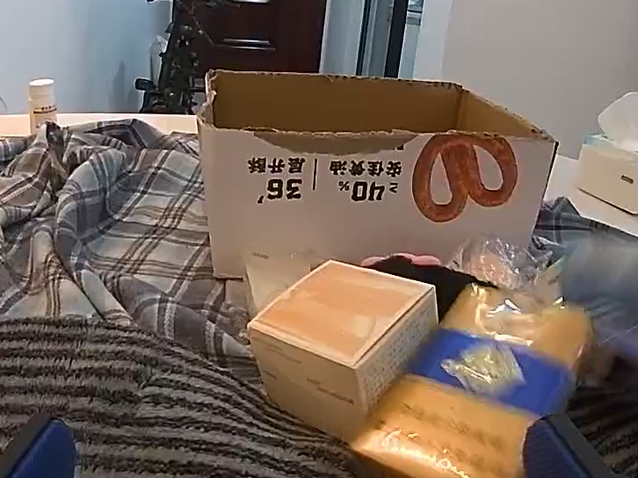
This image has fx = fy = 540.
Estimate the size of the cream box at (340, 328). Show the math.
Real size: about 6.3 cm
Edges: (282, 408), (381, 273)
Size in the image = sqrt((381 - 282)^2 + (408 - 273)^2) = 167 px
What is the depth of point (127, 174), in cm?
43.8
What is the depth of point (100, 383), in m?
0.17
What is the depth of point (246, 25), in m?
3.96
